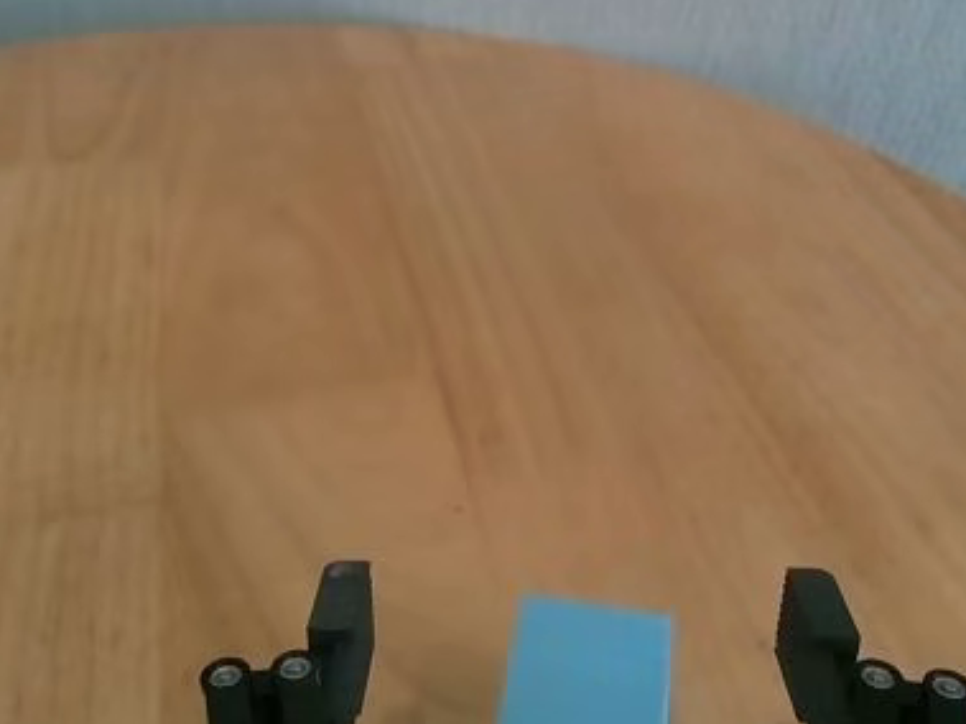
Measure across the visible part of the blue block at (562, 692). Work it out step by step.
True size ~ 3.0 cm
Opposite edges: (505, 689), (668, 698)
Apparent size = sqrt((668 - 505)**2 + (698 - 689)**2) = 163 px
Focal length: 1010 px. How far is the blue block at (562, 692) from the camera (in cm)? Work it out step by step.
Depth = focal length * true size / apparent size = 1010 * 3.0 / 163 = 18.6 cm
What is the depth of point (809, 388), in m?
0.292
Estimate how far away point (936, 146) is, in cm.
44.3
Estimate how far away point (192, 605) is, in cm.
22.7
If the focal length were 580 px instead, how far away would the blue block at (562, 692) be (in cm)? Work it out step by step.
Depth = focal length * true size / apparent size = 580 * 3.0 / 163 = 10.7 cm
